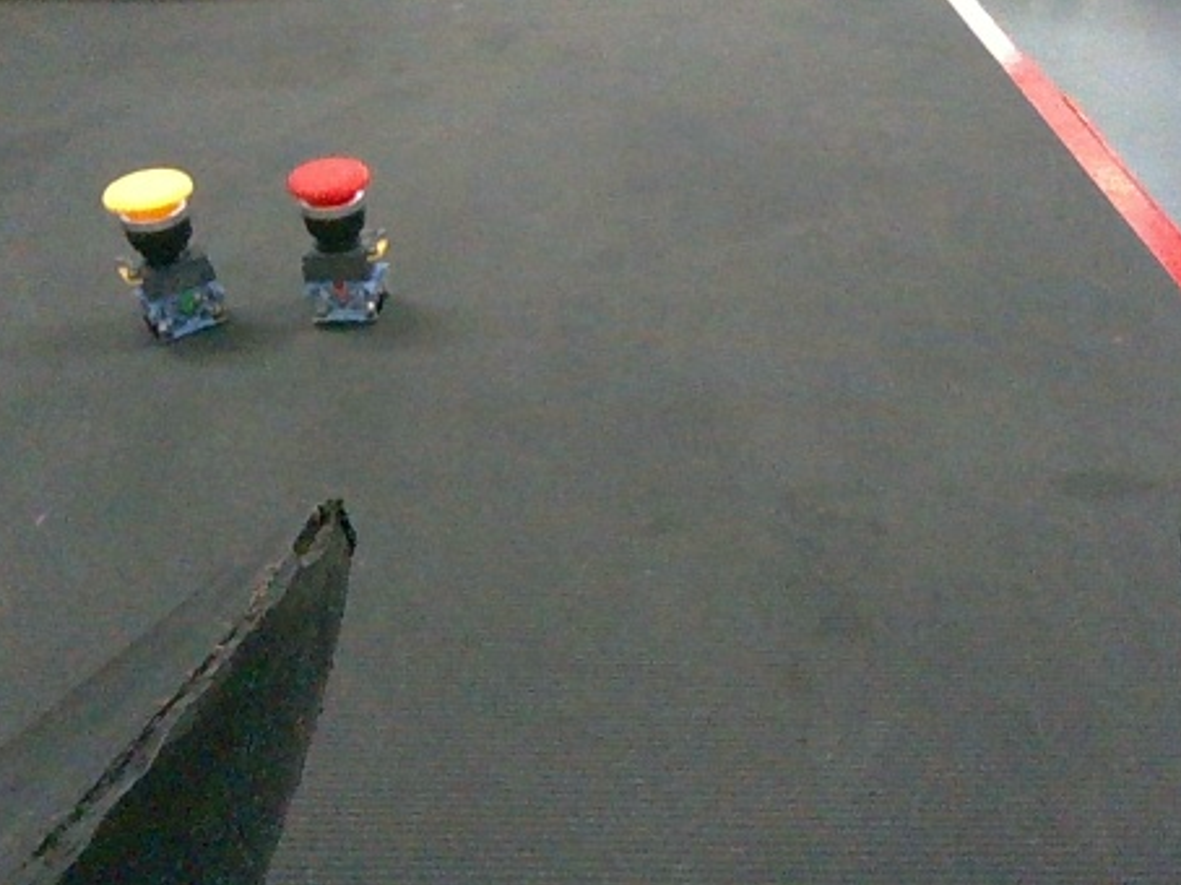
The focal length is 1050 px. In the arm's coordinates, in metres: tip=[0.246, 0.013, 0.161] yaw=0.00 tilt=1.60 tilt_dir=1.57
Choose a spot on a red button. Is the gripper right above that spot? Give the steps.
Red button: pixel (339, 238)
Where the gripper would land: below the image
Offset right in the image ≈ -0.169 m
Offset up in the image ≈ 0.376 m
Image right, in the arm's axes = (cos(yaw), sin(yaw)) = (cos(0.00), sin(0.00)) = (1.000, 0.000)
Image up, in the arm's axes = (-sin(yaw), cos(yaw)) = (0.000, 1.000)
Move = offset right · image right + offset up · image up = -0.169 · (1.000, 0.000) + 0.376 · (0.000, 1.000) = (-0.169, 0.376) m
Target = tip + move = (0.246, 0.013) + (-0.169, 0.376) = (0.077, 0.389) m
Length of the move = √((-0.169)² + 0.376²) = 0.412 m
Lined up (within 0.02 m)? 0.412 ≥ 0.02, so no
